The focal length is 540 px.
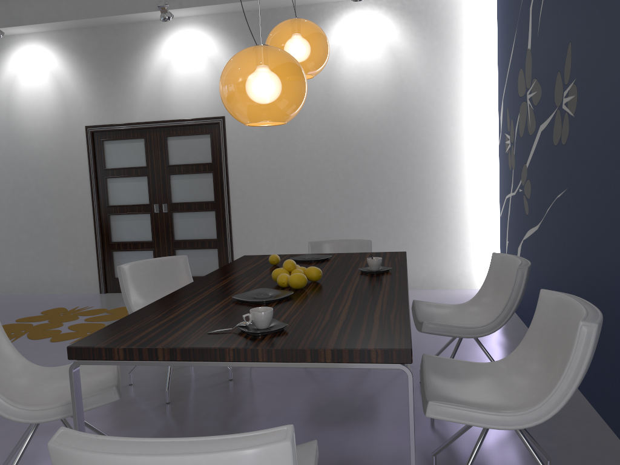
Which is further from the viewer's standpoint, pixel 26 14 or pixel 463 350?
pixel 26 14

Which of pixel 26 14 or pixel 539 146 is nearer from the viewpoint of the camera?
pixel 539 146

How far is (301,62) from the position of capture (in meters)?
2.82

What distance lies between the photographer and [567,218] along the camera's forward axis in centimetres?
325

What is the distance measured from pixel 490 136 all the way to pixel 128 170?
13.8 feet

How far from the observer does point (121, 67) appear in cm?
633

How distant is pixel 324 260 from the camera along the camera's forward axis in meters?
3.36

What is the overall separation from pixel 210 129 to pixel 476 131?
9.81 ft

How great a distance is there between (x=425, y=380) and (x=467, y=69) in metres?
4.42

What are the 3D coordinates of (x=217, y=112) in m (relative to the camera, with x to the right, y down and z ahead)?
(-1.07, -1.38, 6.19)

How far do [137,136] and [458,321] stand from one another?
4.75 m

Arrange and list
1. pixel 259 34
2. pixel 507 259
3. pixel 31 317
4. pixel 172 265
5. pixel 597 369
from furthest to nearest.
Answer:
pixel 259 34
pixel 31 317
pixel 172 265
pixel 507 259
pixel 597 369

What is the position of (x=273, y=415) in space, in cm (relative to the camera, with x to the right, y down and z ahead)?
(-20, 102, 298)

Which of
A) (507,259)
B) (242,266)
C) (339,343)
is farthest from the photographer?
(242,266)

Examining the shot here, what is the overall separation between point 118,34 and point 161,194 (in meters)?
1.93

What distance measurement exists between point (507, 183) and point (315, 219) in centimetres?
211

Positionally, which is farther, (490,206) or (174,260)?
(490,206)

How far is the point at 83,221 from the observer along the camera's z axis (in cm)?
662

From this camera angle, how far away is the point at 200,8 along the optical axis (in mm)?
5845

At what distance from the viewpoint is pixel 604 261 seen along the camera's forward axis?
266cm

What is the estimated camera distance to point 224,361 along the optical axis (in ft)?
5.55

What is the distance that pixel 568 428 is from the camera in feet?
8.76

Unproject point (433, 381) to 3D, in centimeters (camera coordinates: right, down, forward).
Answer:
(49, 59, 212)
